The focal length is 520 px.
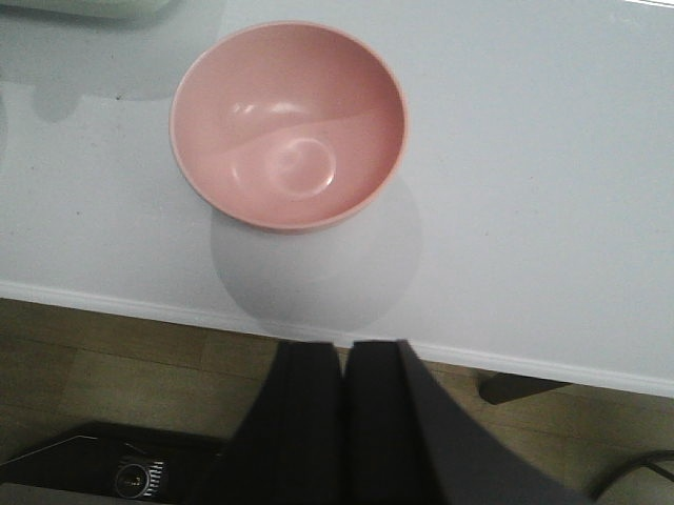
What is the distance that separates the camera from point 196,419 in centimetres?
102.1

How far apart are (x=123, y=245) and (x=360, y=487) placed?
11.65 inches

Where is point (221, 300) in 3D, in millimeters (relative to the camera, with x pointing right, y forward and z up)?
(-70, 323, -37)

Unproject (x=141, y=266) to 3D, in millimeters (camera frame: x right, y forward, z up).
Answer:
(-121, 329, -17)

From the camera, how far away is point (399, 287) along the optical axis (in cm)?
32.9

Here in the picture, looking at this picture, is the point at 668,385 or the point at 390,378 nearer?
the point at 390,378

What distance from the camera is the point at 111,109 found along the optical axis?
36.3cm

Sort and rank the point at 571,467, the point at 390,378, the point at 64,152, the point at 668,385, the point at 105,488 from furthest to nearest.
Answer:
the point at 571,467
the point at 105,488
the point at 64,152
the point at 668,385
the point at 390,378

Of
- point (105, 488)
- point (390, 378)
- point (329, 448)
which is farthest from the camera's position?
point (105, 488)

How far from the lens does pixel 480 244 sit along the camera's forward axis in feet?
1.115

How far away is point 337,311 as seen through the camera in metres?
0.323

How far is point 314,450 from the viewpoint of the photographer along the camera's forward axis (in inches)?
2.95

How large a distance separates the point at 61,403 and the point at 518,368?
0.991 metres

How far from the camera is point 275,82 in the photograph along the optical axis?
352 millimetres

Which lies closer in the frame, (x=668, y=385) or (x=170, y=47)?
(x=668, y=385)

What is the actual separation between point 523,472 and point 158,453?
969 mm

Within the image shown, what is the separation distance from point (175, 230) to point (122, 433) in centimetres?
80.6

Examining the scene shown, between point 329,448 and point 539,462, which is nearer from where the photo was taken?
point 329,448

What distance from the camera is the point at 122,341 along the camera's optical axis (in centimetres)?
106.3

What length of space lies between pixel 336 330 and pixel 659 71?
31.1 centimetres

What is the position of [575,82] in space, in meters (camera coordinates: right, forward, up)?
(0.178, 0.385, 0.116)

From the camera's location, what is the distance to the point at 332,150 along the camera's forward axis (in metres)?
0.347

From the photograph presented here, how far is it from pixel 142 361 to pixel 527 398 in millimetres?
784
